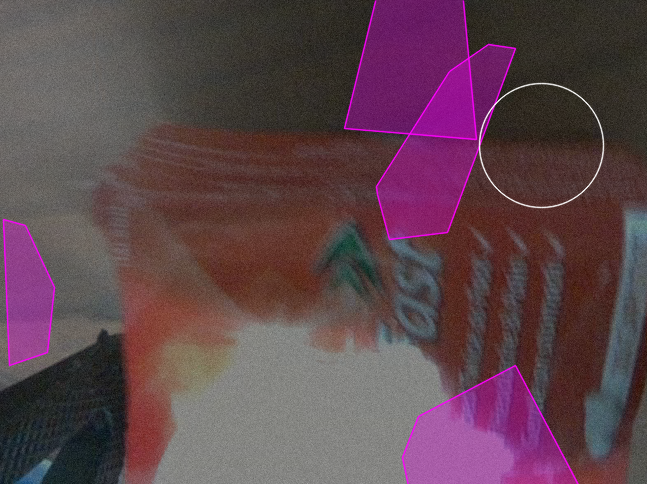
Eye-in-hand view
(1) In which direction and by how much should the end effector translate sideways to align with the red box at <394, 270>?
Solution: Left: 0.001 m.
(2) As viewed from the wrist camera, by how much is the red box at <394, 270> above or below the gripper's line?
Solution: Up: 0.029 m.
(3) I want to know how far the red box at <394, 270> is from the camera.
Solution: 0.075 m.
